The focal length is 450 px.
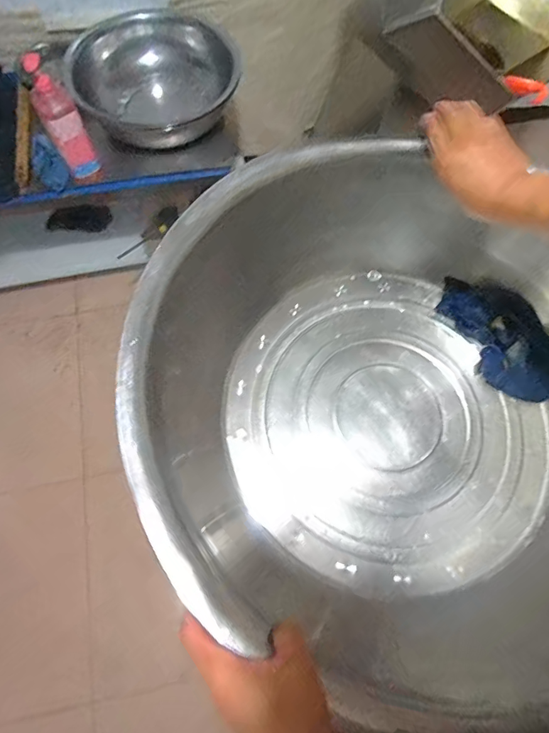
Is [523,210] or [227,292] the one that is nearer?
[523,210]

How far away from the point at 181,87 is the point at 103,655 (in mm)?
1611

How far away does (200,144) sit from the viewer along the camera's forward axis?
1.329 meters

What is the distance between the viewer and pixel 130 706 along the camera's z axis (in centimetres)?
126.2

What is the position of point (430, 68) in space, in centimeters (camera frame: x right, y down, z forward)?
(29.3, -55.7, 84.4)

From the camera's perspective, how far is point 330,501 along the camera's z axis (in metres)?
0.572

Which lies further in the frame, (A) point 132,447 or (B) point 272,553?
(B) point 272,553

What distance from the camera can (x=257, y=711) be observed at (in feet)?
1.024

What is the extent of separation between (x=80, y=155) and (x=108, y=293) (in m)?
0.538

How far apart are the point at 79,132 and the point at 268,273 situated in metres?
0.725

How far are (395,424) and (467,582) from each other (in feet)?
0.675

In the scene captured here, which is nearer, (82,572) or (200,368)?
(200,368)

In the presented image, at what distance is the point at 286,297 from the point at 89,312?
44.18 inches

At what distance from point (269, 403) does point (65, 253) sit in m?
1.316

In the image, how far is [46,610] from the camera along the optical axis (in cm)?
124.6

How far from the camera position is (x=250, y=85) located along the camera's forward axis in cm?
157.7

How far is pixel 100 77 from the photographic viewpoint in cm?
119.9

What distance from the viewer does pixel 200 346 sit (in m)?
0.600

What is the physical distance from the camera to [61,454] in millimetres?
1437

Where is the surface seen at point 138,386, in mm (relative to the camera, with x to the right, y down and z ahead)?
(-128, 19, 423)

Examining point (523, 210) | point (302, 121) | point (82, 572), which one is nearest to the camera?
point (523, 210)

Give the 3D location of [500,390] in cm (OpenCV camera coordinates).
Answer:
(31.6, 3.3, 62.6)

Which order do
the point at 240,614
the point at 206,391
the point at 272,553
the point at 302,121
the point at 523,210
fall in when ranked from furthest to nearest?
the point at 302,121, the point at 206,391, the point at 272,553, the point at 523,210, the point at 240,614
